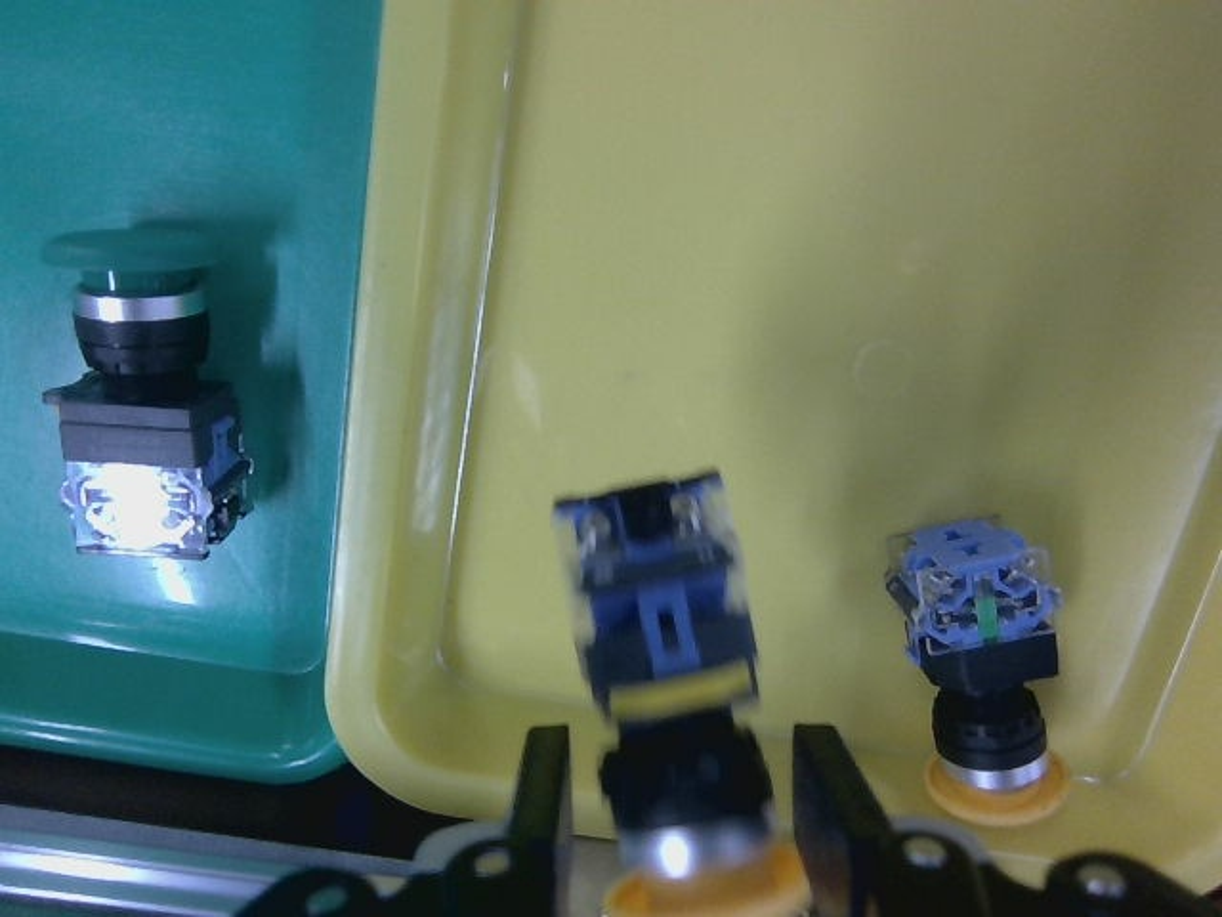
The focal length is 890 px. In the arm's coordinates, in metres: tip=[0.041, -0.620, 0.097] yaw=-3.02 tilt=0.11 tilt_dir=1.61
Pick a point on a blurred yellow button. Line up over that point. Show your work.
Blurred yellow button: at (657, 621)
Where the gripper would land: (680, 778)
Gap right in the picture ≈ -0.004 m
Gap up in the picture ≈ 0.029 m
Picture right, in the arm's axes = (cos(yaw), sin(yaw)) = (cos(-3.02), sin(-3.02)) = (-0.993, -0.121)
Picture up, in the arm's axes = (-sin(yaw), cos(yaw)) = (0.121, -0.993)
Move = gap right * picture right + gap up * picture up = -0.004 * (-0.993, -0.121) + 0.029 * (0.121, -0.993) = (0.007, -0.028) m
New position = tip + move = (0.041, -0.620) + (0.007, -0.028) = (0.048, -0.648) m
Distance to move = sqrt(0.007^2 + (-0.028)^2) = 0.029 m
Lined up already (within 0.02 m)? 0.029 >= 0.02, so no
